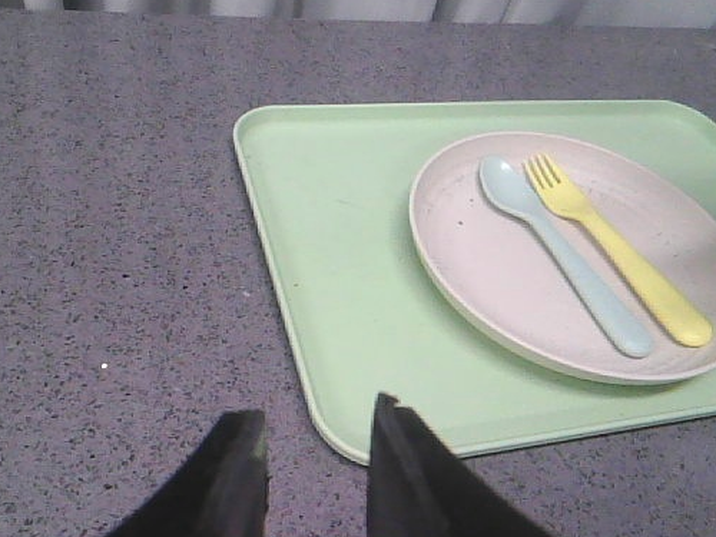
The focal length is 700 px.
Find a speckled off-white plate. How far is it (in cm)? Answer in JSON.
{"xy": [483, 258], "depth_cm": 41.7}
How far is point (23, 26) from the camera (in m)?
0.509
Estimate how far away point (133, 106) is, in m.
0.468
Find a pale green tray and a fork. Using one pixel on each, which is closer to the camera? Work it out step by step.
Pale green tray: pixel (331, 172), depth ≈ 45.2 cm
Fork: pixel (670, 308), depth ≈ 39.8 cm
Depths: 39.8 < 45.2
Answer: fork
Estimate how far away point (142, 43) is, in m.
0.519
